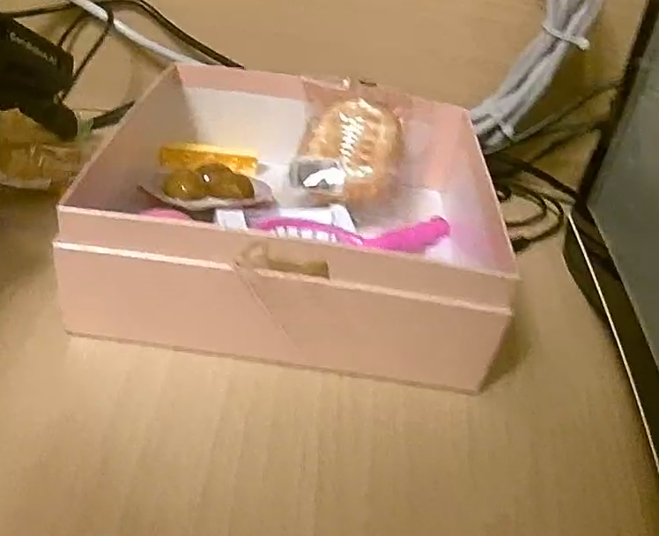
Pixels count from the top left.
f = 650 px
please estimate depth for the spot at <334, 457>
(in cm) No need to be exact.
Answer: ~25cm
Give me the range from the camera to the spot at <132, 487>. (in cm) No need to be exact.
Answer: ~23cm
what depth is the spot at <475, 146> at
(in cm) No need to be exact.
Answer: ~37cm
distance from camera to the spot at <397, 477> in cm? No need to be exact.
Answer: ~25cm
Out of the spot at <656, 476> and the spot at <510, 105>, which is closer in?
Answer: the spot at <656, 476>
